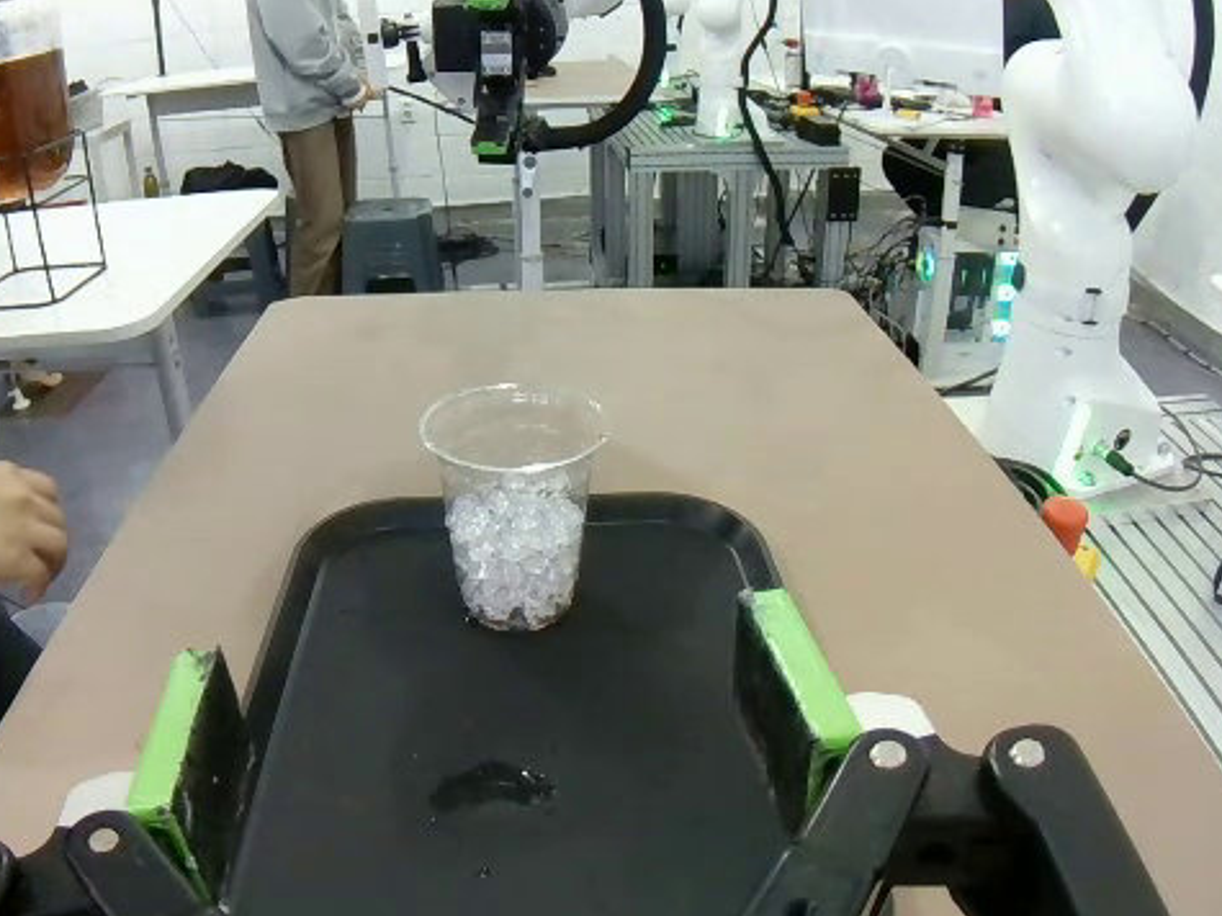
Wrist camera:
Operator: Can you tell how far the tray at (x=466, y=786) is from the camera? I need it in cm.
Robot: 37.3 cm
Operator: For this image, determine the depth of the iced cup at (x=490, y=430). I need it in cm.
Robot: 46.7 cm
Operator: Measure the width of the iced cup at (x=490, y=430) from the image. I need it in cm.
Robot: 6.8 cm
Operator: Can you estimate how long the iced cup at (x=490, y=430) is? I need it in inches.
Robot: 4.8 in
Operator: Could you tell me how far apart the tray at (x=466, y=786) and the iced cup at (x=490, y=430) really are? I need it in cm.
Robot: 17.6 cm
